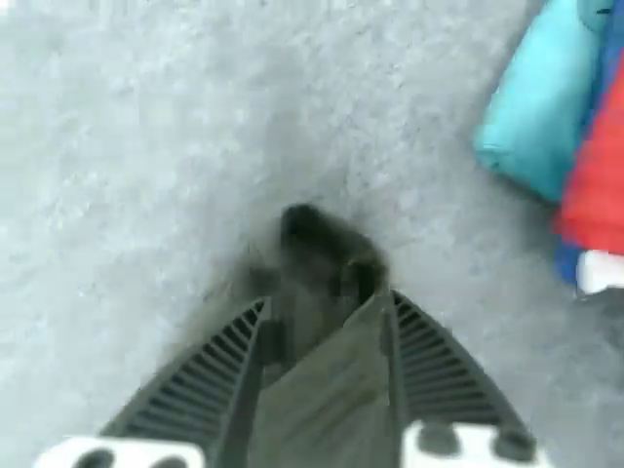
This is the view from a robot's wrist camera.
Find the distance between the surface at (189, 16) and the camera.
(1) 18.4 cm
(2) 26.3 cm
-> 2
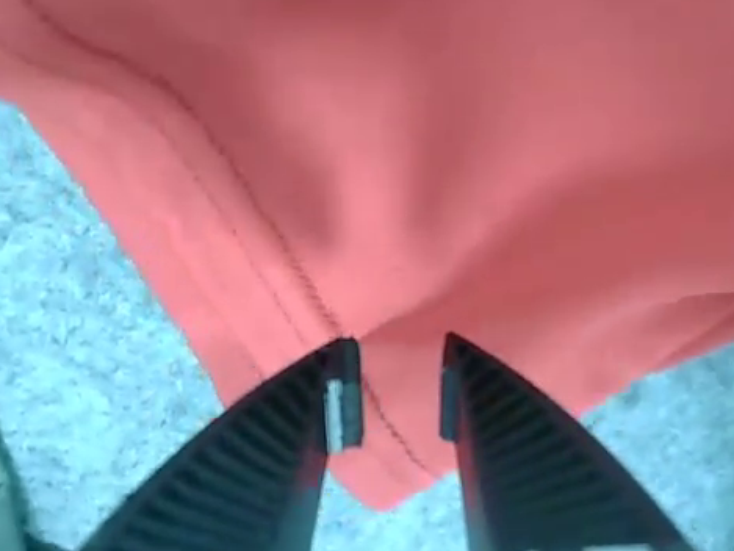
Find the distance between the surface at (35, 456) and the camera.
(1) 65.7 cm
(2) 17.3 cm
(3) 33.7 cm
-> 2
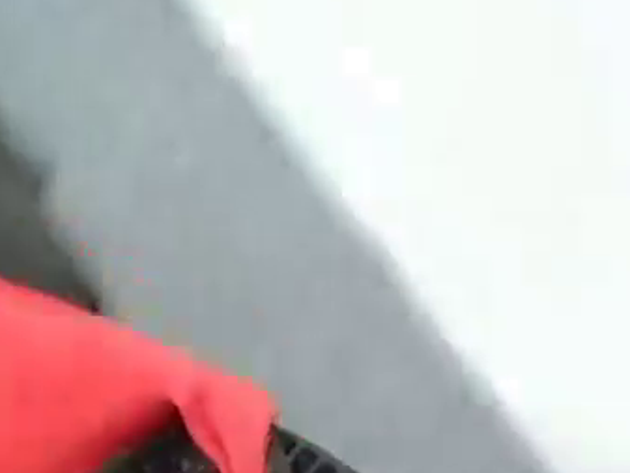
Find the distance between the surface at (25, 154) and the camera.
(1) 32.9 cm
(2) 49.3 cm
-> 2
